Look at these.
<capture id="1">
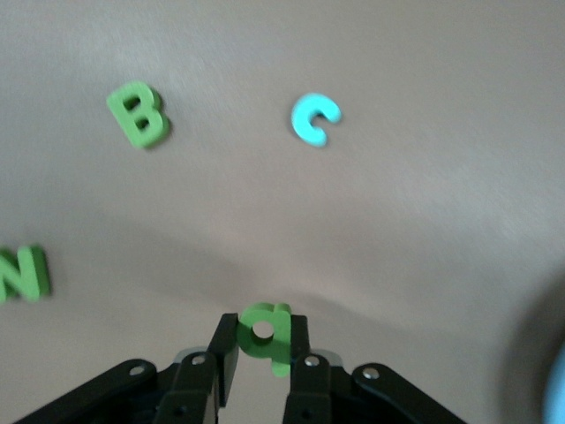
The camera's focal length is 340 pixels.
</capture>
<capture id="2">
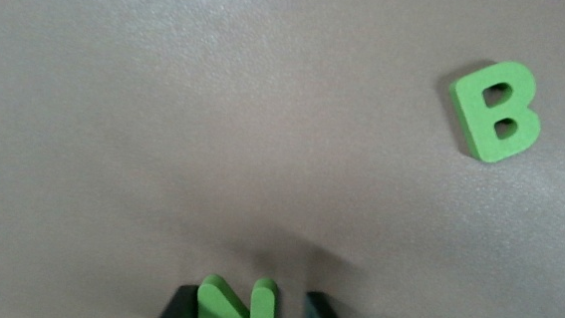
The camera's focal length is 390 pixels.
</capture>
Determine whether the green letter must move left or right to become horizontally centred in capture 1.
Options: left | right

right

